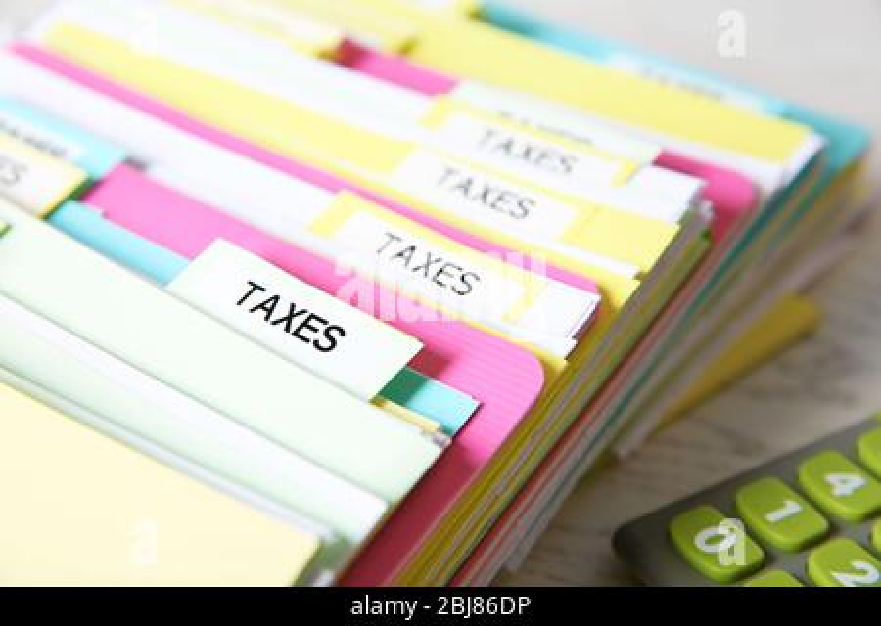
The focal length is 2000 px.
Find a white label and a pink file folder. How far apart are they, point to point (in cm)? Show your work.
White label: pixel (296, 319), depth ≈ 62.9 cm
Pink file folder: pixel (439, 355), depth ≈ 63.7 cm
Gap in the image plane ≈ 4.6 cm
Depth gap = 63.7 - 62.9 = 0.8 cm
Distance = √(gap in the image plane² + depth gap²) = √(4.6² + 0.8²) = 4.7 cm
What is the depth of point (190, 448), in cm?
59.3
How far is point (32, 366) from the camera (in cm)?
61.3
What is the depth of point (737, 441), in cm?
75.0
